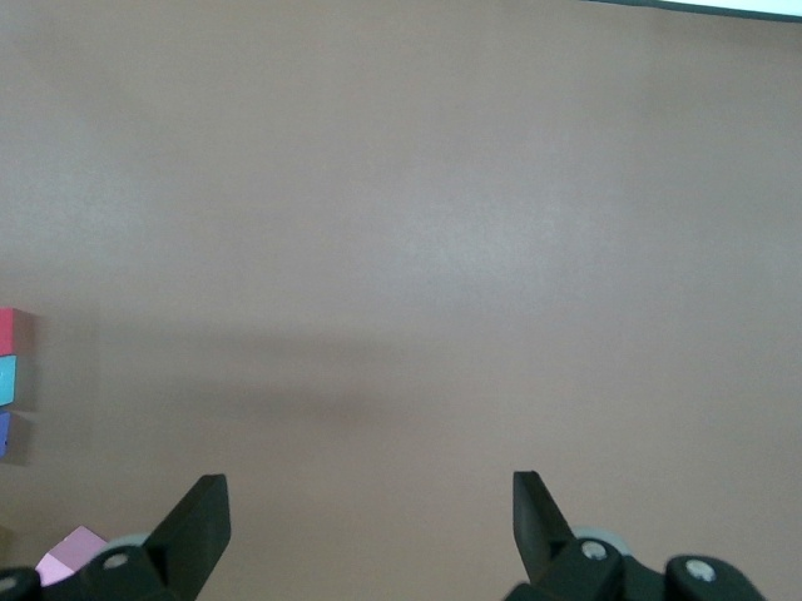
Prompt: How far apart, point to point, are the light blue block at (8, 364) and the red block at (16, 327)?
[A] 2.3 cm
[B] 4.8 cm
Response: B

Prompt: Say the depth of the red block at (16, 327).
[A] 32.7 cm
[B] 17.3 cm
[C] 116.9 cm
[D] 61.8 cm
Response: D

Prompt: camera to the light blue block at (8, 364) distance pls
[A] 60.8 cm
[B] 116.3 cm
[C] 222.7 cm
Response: A

